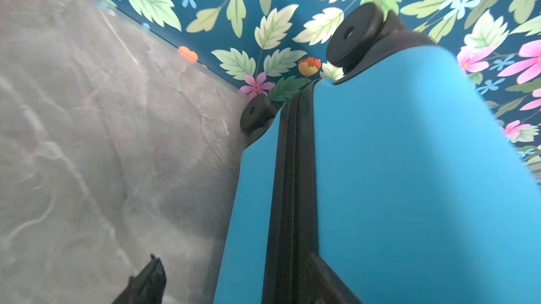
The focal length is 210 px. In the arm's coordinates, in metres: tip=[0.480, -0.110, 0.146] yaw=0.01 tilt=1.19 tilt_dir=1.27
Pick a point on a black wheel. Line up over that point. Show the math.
Black wheel: pixel (354, 37)
Spot straight below the gripper: (142, 290)
Error right in the image ≈ 0.077 m
Error up in the image ≈ 0.169 m
Image right, in the arm's axes = (cos(yaw), sin(yaw)) = (cos(0.01), sin(0.01)) = (1.000, 0.010)
Image up, in the arm's axes = (-sin(yaw), cos(yaw)) = (-0.010, 1.000)
Move = error right × image right + error up × image up = 0.077 × (1.000, 0.010) + 0.169 × (-0.010, 1.000) = (0.075, 0.170) m
New position = tip + move = (0.480, -0.110) + (0.075, 0.170) = (0.555, 0.060) m
Length of the move = √(0.075² + 0.170²) = 0.186 m
Lined up to begin with (within 0.02 m)? 0.186 ≥ 0.02, so no
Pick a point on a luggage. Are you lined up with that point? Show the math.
Luggage: pixel (390, 233)
Spot straight below the gripper: (142, 290)
Error right in the image ≈ 0.054 m
Error up in the image ≈ 0.013 m
Image right, in the arm's axes = (cos(yaw), sin(yaw)) = (cos(0.01), sin(0.01)) = (1.000, 0.010)
Image up, in the arm's axes = (-sin(yaw), cos(yaw)) = (-0.010, 1.000)
Move = error right × image right + error up × image up = 0.054 × (1.000, 0.010) + 0.013 × (-0.010, 1.000) = (0.054, 0.014) m
New position = tip + move = (0.480, -0.110) + (0.054, 0.014) = (0.534, -0.096) m
Length of the move = √(0.054² + 0.014²) = 0.056 m
Lined up (within 0.02 m)? 0.056 ≥ 0.02, so no
